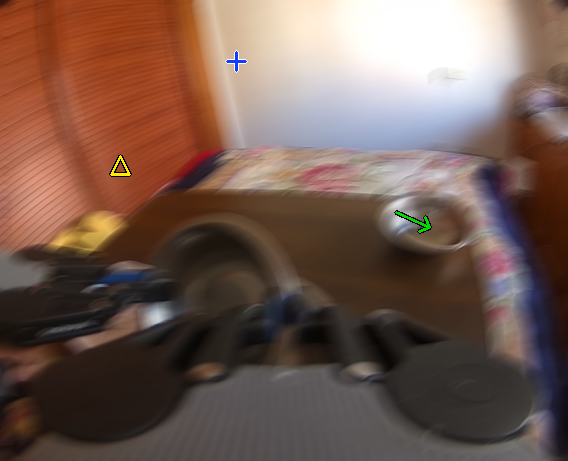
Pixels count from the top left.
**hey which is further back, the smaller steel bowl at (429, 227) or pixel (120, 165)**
pixel (120, 165)

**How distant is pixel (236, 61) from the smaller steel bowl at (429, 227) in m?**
2.28

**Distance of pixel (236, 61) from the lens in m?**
1.93

